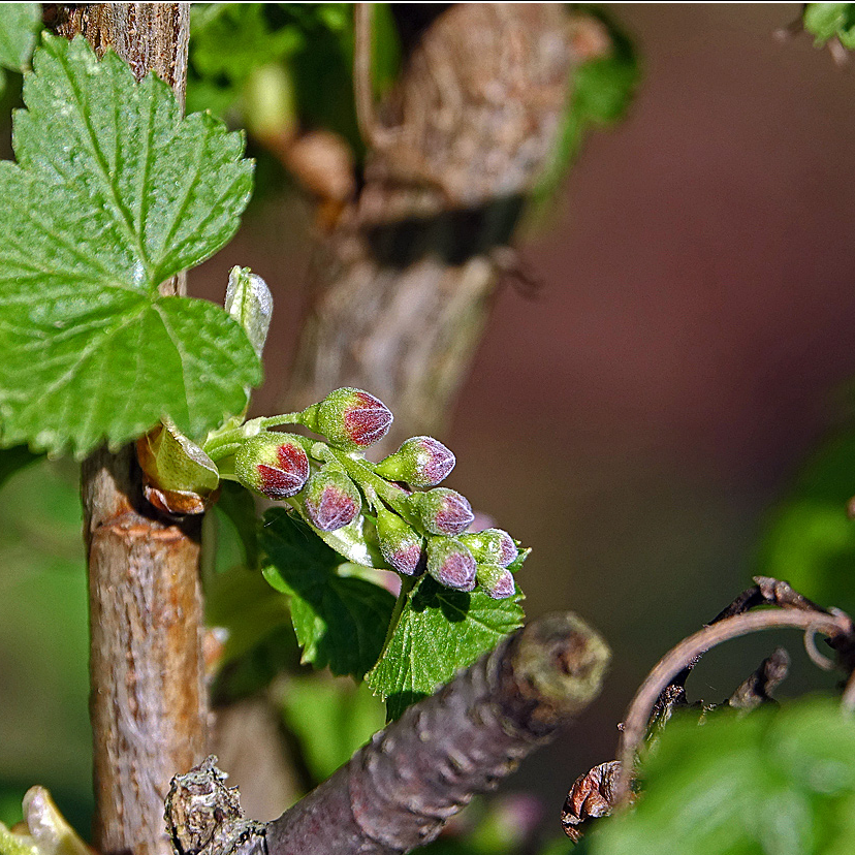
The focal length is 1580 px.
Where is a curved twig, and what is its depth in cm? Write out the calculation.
Pixel: (692, 652)
Edge pixels: (620, 740), (838, 611)
Apparent size = √((838 - 620)² + (740 - 611)²) = 253 px
True size ≈ 1.9 cm
Depth = focal length × true size / apparent size = 1580 × 1.9 / 253 = 11.9 cm
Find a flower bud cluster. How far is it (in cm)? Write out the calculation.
Pixel: (377, 493)
Edge pixels: (250, 422), (514, 581)
Apparent size = √((514 - 250)² + (581 - 422)²) = 308 px
True size ≈ 2.6 cm
Depth = focal length × true size / apparent size = 1580 × 2.6 / 308 = 13.3 cm
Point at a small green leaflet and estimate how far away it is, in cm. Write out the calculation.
Pixel: (84, 259)
Edge pixels: (72, 44), (96, 445)
Apparent size = √((96 - 72)² + (445 - 44)²) = 402 px
True size ≈ 3.3 cm
Depth = focal length × true size / apparent size = 1580 × 3.3 / 402 = 13.0 cm
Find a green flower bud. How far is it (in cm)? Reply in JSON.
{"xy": [348, 418], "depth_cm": 13.3}
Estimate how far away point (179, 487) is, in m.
0.136
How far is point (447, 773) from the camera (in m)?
0.112
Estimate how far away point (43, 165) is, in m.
0.131
